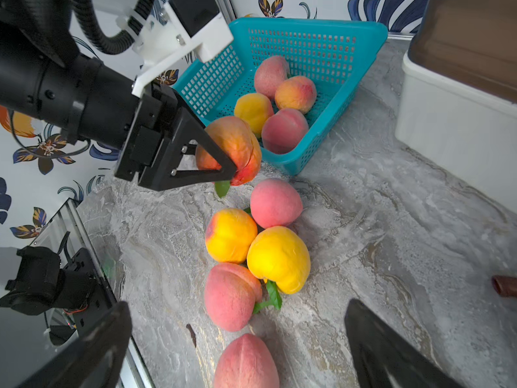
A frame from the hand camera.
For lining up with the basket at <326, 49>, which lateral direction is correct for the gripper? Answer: right
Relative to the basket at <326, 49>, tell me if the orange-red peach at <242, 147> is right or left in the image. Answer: left
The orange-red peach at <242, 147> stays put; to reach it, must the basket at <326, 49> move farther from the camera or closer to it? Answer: closer
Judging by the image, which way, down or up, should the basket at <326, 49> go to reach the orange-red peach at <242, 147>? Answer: down
